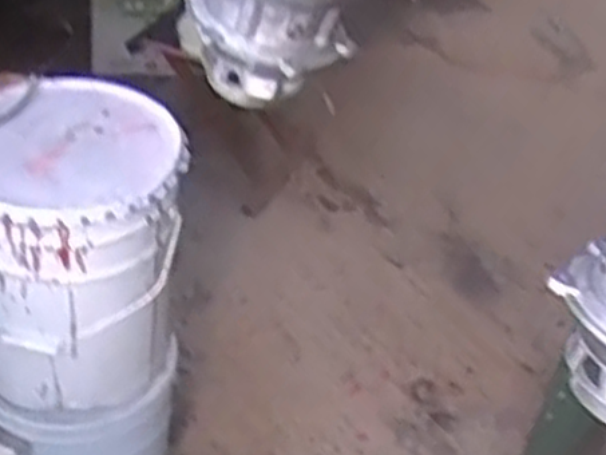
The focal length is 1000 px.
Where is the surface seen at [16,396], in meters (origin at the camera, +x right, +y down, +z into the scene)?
(-0.382, 0.226, 1.337)

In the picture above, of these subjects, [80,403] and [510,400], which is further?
[510,400]

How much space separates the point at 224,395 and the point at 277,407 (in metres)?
0.103

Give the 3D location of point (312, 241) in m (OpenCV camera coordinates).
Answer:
(0.021, 0.032, 2.300)

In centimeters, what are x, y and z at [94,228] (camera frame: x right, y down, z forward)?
(-23.9, 0.1, 114.7)

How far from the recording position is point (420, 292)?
216.6 centimetres

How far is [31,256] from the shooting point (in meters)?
1.170

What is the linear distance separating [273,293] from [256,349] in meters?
0.233

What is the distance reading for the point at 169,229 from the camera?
4.116ft

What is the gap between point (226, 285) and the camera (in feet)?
7.055

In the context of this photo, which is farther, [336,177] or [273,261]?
[336,177]

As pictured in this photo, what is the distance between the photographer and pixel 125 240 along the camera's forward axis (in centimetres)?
118.8

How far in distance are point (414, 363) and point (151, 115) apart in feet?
3.015

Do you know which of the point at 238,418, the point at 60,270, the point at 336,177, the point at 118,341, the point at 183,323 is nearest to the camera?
the point at 60,270

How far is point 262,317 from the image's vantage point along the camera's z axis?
2060 mm

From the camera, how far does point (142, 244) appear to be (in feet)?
3.991

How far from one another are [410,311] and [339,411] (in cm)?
31.2

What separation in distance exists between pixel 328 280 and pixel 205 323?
1.058ft

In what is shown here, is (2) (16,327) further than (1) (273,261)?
No

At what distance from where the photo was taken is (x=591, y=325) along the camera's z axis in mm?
588

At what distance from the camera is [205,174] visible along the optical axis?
7.587ft

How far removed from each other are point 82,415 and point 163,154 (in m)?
0.389

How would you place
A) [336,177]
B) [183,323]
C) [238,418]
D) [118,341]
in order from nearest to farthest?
[118,341]
[238,418]
[183,323]
[336,177]
